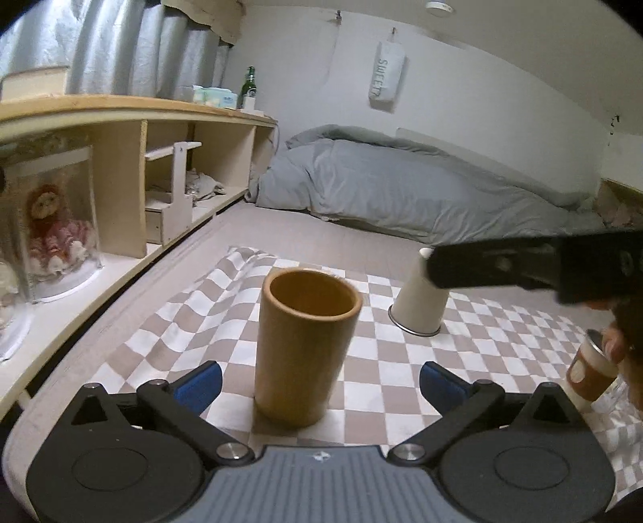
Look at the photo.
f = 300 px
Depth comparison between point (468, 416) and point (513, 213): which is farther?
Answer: point (513, 213)
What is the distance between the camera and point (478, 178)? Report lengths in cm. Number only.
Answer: 117.7
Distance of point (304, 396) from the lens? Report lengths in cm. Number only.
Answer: 22.2
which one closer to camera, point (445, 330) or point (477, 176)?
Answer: point (445, 330)
